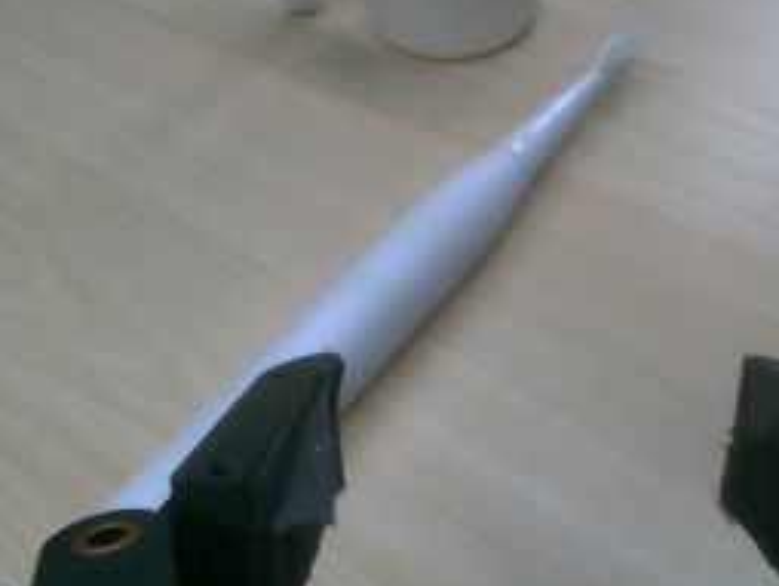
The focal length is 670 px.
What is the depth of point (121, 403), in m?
0.185
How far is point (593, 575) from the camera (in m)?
0.153
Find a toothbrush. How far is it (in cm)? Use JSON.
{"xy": [381, 299], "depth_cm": 17.7}
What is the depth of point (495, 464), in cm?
16.9
